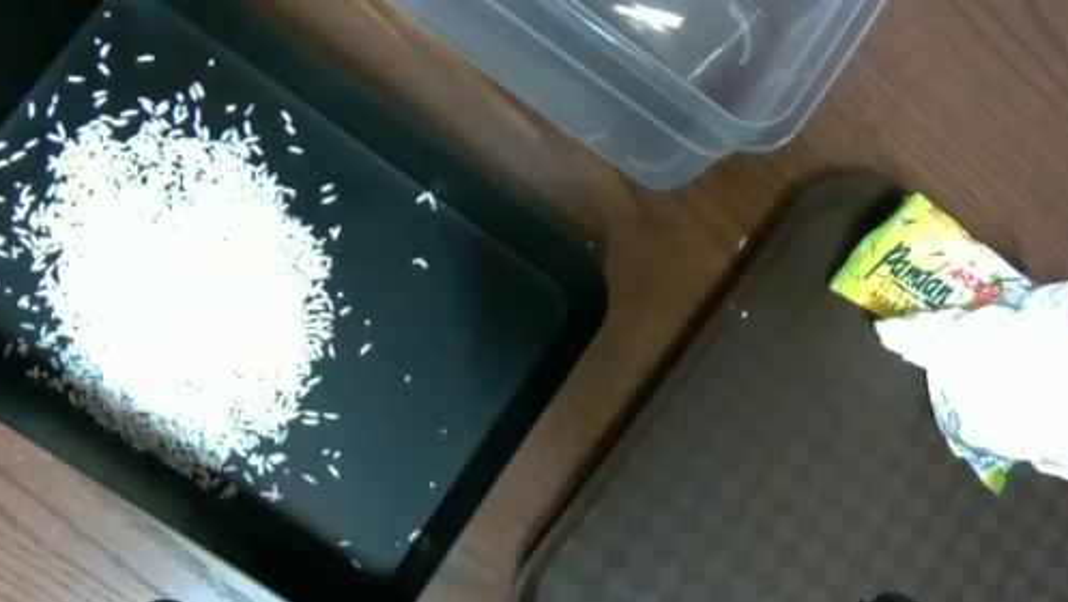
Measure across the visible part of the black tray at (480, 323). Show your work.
True span ≈ 20.6 cm
Edge pixels: (70, 463), (332, 70)
Span in pixels = √((332 - 70)² + (463 - 70)²) = 472 px
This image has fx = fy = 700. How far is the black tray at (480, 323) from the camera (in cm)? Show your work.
Depth = focal length · true span / span in pixels = 700 · 20.6 / 472 = 30.6 cm
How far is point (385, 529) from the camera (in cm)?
31.5
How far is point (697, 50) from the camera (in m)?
0.347
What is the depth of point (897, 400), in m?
0.351
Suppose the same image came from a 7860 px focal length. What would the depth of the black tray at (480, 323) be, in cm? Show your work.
Depth = focal length · true span / span in pixels = 7860 · 20.6 / 472 = 343.0 cm
